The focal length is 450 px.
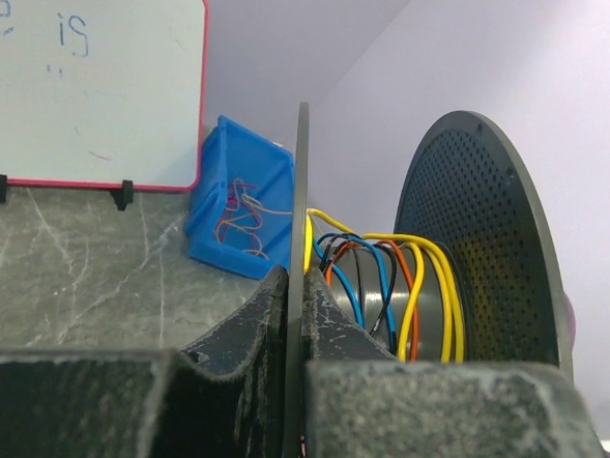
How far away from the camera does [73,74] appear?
0.556 m

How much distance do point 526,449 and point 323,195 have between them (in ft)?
3.200

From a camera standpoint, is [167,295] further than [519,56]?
No

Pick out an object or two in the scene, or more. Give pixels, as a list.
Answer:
- cables (418, 270)

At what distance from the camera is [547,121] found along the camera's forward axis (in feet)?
2.302

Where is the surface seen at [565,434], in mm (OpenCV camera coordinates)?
(18, 14, 31)

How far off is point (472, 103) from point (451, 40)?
12.7 cm

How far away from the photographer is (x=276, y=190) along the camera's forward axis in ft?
2.637

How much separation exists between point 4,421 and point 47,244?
57.5 centimetres

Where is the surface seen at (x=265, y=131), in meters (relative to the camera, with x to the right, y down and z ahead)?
(-0.088, -0.220, 1.006)

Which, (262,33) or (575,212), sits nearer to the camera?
(575,212)

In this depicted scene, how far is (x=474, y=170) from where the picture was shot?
6.62 inches

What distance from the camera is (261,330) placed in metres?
0.092

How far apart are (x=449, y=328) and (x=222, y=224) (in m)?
0.594

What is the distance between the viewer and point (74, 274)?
531 millimetres

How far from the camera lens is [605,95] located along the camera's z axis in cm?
64.9

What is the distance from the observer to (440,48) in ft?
2.688

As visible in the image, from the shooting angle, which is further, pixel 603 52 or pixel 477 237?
pixel 603 52
